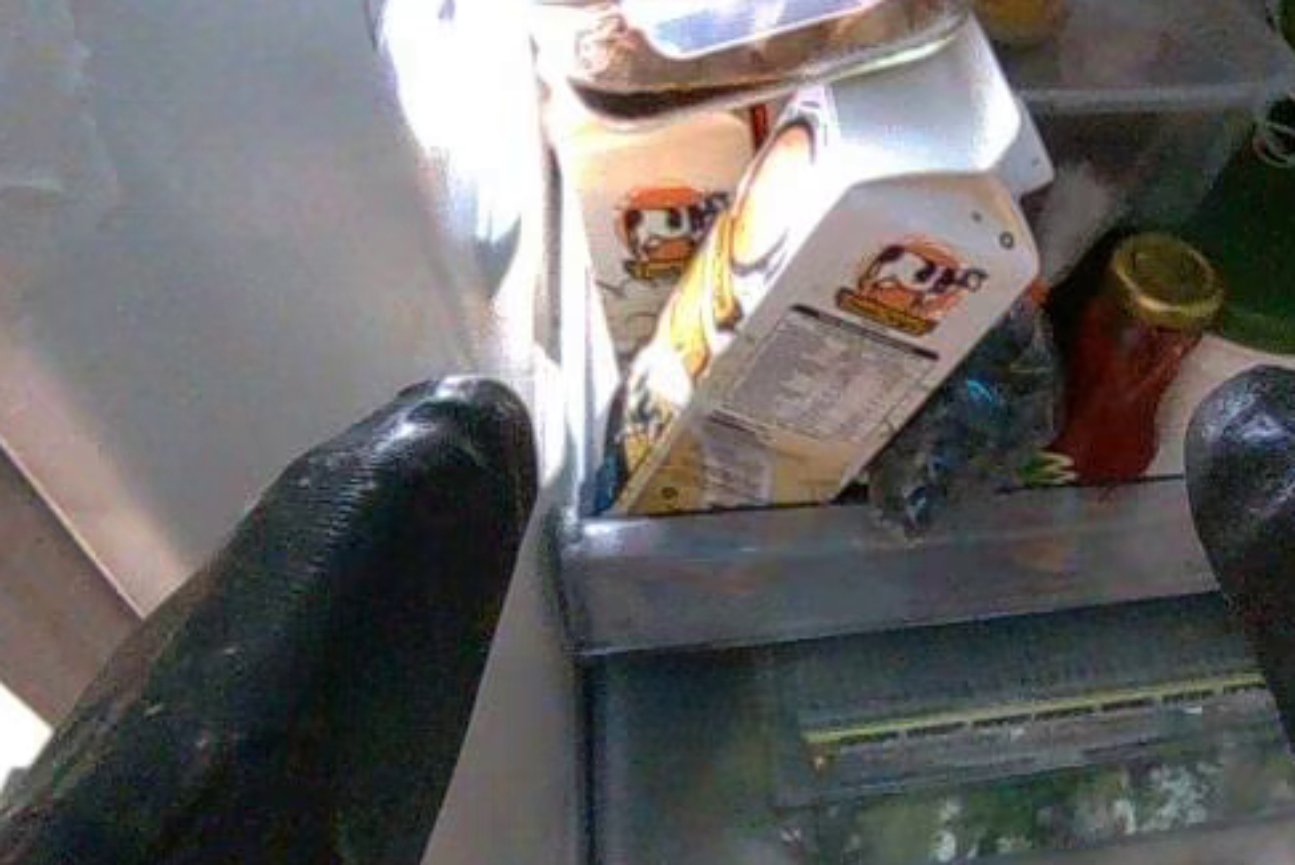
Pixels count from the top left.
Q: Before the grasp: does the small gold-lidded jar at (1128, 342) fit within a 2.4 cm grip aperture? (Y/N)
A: N.
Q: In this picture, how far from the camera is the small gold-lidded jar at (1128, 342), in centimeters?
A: 36.6 cm.
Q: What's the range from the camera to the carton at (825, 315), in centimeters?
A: 32.0 cm.
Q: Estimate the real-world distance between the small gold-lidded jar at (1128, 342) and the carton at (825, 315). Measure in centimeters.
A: 11.3 cm.
